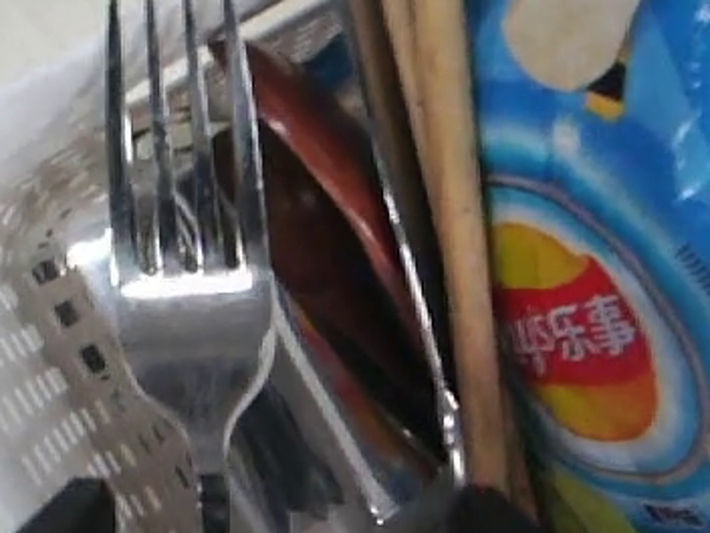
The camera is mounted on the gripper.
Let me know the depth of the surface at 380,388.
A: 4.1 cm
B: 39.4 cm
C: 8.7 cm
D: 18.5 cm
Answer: D
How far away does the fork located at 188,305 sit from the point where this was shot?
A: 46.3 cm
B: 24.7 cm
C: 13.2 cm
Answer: C
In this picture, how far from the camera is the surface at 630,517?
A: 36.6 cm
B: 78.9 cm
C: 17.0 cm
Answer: C
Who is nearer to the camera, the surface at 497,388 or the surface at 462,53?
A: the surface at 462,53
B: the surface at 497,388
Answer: A
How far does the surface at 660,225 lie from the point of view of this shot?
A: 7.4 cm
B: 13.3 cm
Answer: B
